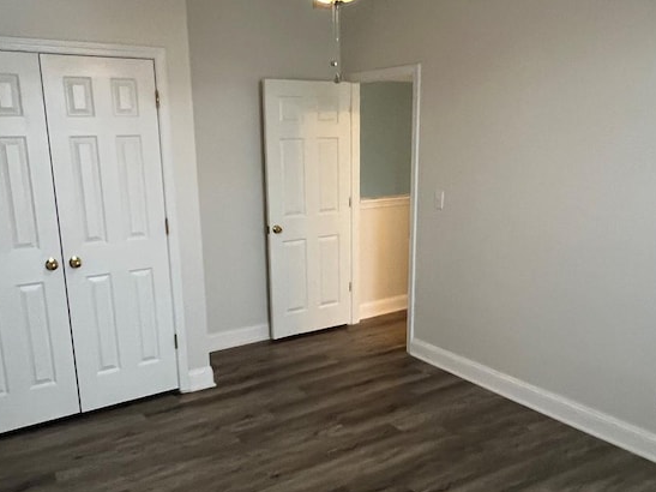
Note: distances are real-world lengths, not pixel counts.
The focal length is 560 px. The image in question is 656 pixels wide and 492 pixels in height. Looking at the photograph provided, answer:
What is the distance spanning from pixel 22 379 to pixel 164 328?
796mm

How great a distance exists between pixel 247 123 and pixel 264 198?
22.2 inches

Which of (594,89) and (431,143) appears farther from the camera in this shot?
(431,143)

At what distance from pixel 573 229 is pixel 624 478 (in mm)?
1216

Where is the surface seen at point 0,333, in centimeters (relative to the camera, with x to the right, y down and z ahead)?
(-171, 45, 291)

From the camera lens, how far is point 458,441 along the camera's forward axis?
2915mm

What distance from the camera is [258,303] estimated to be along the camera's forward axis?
4.37 metres

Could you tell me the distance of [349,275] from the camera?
15.2ft

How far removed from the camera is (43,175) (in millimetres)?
2893

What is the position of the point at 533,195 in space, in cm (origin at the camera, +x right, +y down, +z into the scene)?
(114, -28, 311)

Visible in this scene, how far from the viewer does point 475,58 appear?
3.34 meters

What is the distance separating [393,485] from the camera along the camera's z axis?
8.31 ft

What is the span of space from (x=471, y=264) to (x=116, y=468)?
233 cm

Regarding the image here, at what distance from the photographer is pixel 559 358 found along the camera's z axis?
310cm

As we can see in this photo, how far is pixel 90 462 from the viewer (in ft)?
9.05

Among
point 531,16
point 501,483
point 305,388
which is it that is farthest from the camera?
point 305,388

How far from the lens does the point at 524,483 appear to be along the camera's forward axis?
2.55 meters

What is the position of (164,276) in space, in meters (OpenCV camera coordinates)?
(-0.97, 0.18, 3.34)

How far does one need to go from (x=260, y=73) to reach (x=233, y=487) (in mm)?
2821

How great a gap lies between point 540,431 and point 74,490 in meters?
2.35

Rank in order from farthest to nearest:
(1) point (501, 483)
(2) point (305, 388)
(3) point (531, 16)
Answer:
(2) point (305, 388) > (3) point (531, 16) > (1) point (501, 483)

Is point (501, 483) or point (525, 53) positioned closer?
point (501, 483)

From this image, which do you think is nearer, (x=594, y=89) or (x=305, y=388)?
(x=594, y=89)
